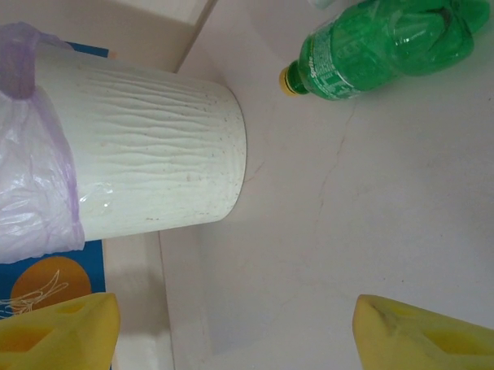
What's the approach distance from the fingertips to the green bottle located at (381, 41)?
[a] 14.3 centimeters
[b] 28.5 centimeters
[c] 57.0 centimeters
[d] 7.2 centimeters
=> a
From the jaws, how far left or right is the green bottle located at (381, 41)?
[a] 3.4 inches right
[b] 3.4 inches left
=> a
